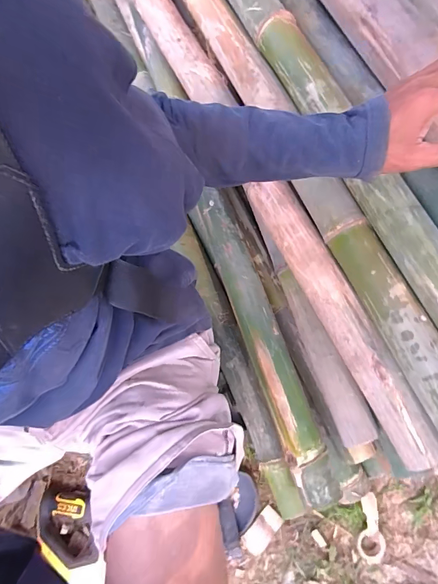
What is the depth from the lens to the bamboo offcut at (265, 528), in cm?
66.5
